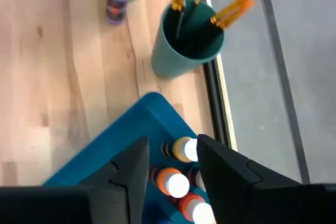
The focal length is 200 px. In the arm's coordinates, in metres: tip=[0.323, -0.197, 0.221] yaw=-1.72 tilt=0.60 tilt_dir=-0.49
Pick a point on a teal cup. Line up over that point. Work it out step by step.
Teal cup: at (187, 38)
Spot straight below the gripper: (132, 150)
Offset right in the picture ≈ 0.068 m
Offset up in the picture ≈ 0.162 m
Picture right, in the arm's axes = (cos(yaw), sin(yaw)) = (cos(-1.72), sin(-1.72)) = (-0.149, -0.989)
Picture up, in the arm's axes = (-sin(yaw), cos(yaw)) = (0.989, -0.149)
Move = offset right × picture right + offset up × picture up = 0.068 × (-0.149, -0.989) + 0.162 × (0.989, -0.149) = (0.150, -0.091) m
Target = tip + move = (0.323, -0.197) + (0.150, -0.091) = (0.473, -0.288) m
Length of the move = √(0.150² + (-0.091)²) = 0.175 m
Lined up already (within 0.02 m)? 0.175 ≥ 0.02, so no
